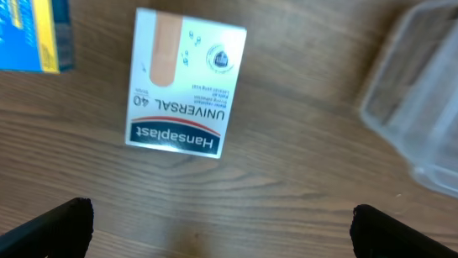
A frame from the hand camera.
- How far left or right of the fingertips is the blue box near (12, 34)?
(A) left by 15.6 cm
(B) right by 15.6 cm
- A
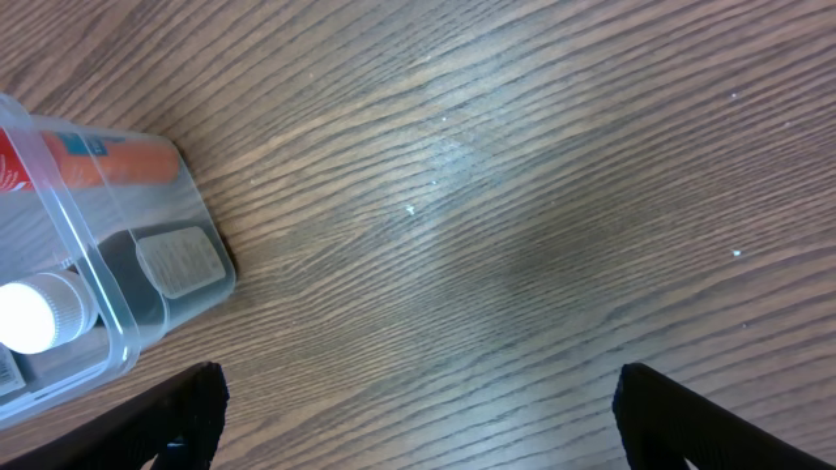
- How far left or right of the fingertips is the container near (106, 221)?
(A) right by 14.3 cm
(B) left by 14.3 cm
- B
